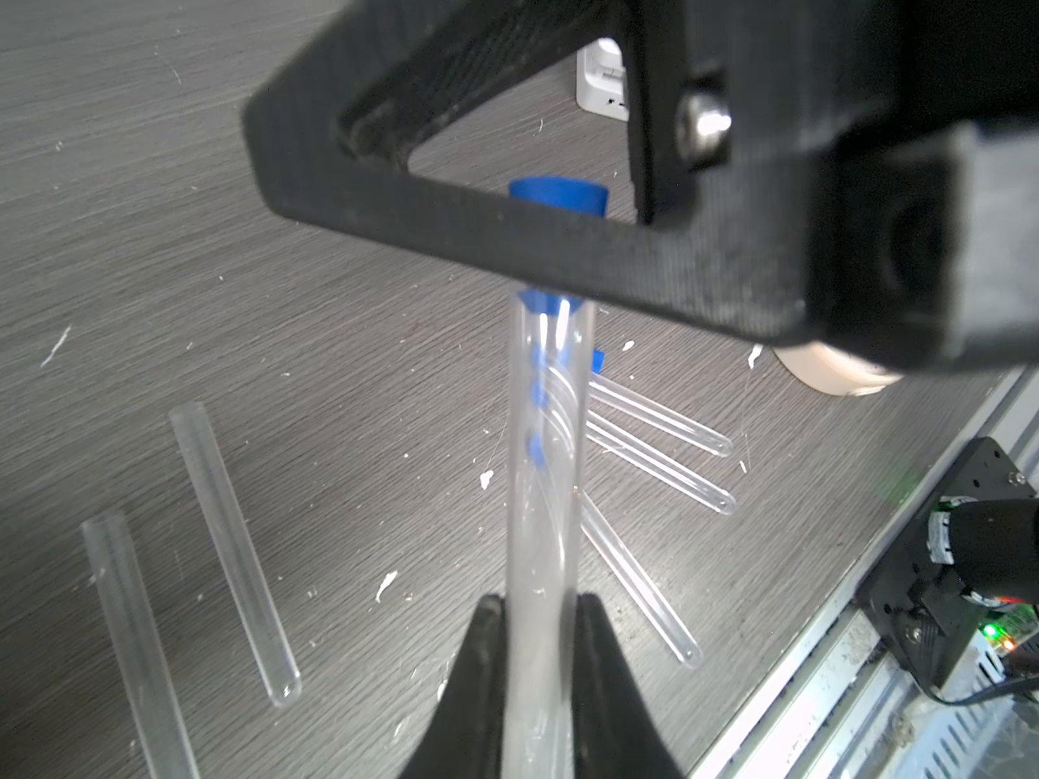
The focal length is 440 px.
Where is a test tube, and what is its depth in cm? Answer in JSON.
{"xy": [192, 428], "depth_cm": 23.4}
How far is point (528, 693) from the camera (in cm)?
8.6
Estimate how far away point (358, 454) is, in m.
0.26
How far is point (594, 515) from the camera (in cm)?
27.5
